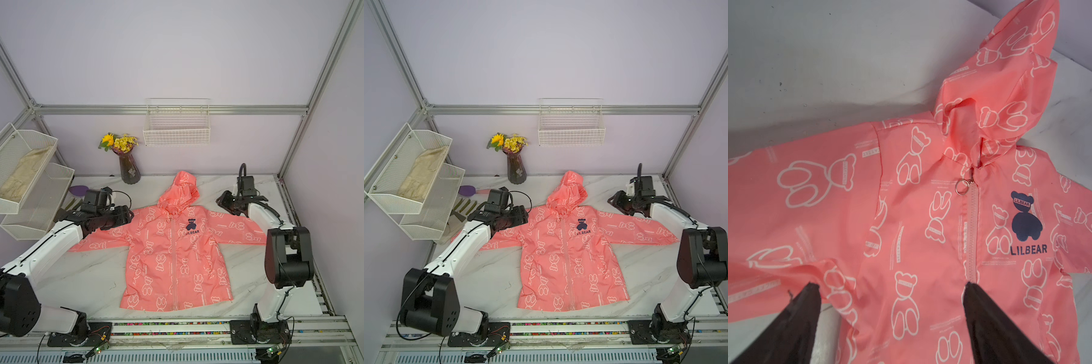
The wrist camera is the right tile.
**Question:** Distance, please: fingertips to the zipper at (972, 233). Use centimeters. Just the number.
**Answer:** 22.7

